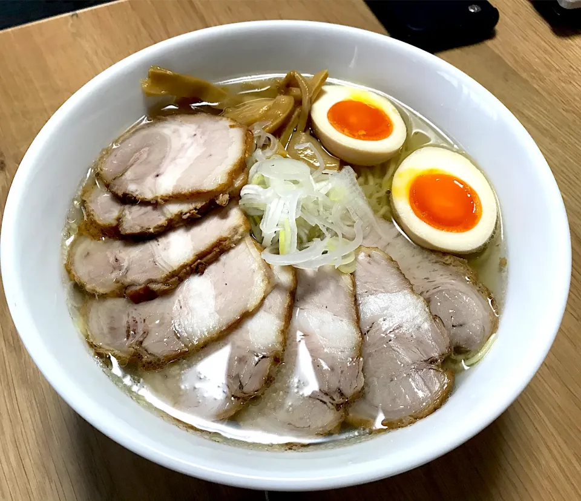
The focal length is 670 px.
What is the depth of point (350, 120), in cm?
30.8
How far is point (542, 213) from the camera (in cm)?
26.0
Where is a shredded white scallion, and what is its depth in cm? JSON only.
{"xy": [298, 210], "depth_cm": 26.6}
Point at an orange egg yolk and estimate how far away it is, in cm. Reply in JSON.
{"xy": [445, 202], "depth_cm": 29.0}
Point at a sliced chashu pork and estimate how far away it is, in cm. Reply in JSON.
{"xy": [180, 311], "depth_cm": 25.4}
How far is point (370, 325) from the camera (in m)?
0.26
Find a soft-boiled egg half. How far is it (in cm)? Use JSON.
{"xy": [443, 201], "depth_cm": 29.0}
